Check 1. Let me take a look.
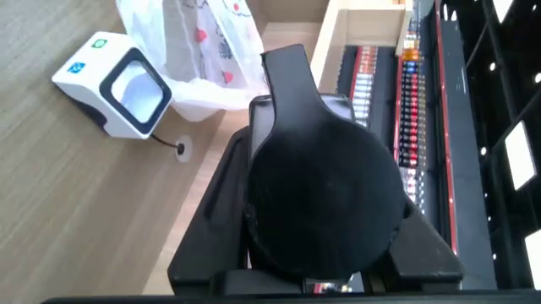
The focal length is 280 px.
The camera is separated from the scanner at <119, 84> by 33.0 centimetres.
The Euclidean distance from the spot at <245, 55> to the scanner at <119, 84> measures 26.9 centimetres.
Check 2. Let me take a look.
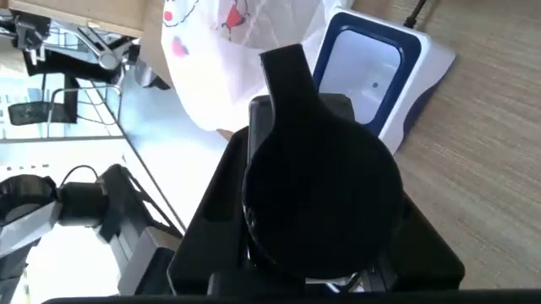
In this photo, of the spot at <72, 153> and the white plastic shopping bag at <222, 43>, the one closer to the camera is the white plastic shopping bag at <222, 43>.
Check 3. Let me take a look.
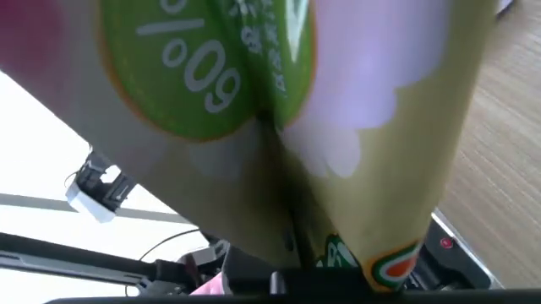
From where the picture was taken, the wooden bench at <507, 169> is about 28.3 centimetres away.
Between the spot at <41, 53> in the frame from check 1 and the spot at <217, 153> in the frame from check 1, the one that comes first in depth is the spot at <41, 53> in the frame from check 1.
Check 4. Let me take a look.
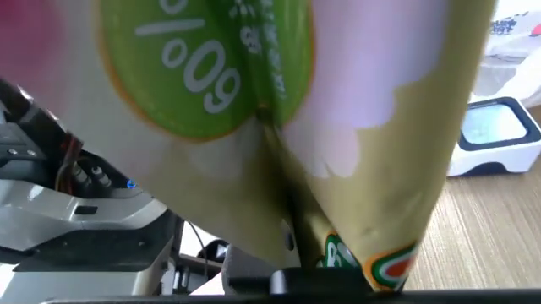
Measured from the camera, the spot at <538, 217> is 33.3 centimetres away.
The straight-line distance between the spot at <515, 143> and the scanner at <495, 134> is 2.3 centimetres.
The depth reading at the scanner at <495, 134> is 35.1 centimetres.
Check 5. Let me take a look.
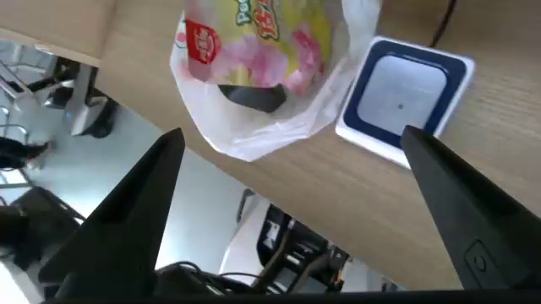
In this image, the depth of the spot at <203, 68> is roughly 26.3 centimetres.
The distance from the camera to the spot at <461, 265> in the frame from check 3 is 29.4 centimetres.
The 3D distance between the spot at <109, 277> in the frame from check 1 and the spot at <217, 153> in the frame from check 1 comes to 31.3 centimetres.
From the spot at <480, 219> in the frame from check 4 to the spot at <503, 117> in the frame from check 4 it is 13.8 centimetres.
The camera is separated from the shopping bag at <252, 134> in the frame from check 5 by 32.9 centimetres.
